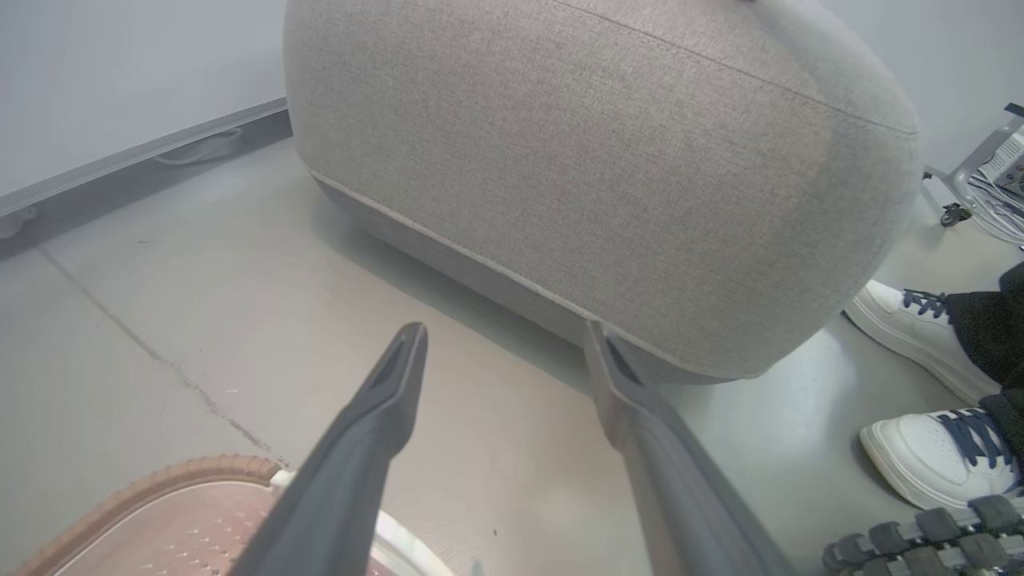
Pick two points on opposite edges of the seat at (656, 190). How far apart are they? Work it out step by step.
True size ≈ 51.7 cm
Edges: (322, 190), (918, 190)
Apparent size = 918 - 322 = 596 px
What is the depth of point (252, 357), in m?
0.389
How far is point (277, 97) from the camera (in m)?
0.635
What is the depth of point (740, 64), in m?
0.229
